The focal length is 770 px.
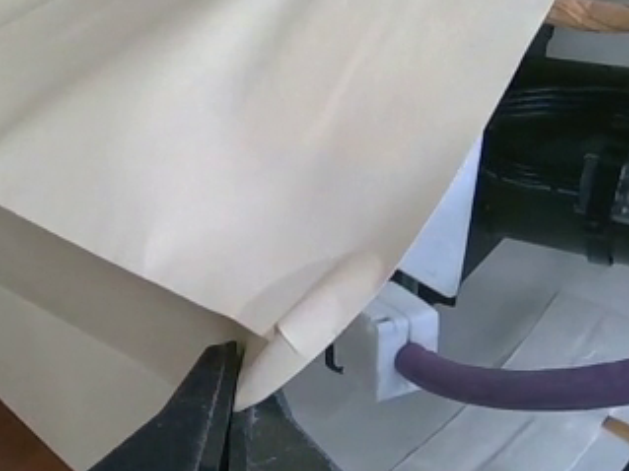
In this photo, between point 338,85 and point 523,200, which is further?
point 523,200

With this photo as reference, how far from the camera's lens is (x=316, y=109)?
0.499 feet

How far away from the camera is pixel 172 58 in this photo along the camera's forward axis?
0.558ft

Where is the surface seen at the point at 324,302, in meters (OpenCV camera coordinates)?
(0.001, 0.010, 0.121)

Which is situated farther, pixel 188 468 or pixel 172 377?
pixel 172 377

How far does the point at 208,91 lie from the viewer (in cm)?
16.2

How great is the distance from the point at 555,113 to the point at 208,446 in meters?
0.155

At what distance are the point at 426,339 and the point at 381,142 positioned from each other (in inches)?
1.63

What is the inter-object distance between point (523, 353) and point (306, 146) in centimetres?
15.1

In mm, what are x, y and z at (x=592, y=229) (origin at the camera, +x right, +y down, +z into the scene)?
(76, -2, 212)

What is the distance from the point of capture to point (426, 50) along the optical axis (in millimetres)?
148

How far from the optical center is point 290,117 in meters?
0.153

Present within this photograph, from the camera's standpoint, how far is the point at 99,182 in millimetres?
159

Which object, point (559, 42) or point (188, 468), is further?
point (559, 42)

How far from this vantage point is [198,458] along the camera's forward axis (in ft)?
0.297

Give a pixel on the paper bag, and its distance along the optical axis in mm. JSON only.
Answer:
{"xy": [170, 134], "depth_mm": 159}

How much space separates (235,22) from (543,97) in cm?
9.3

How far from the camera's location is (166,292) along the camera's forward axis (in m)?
0.143
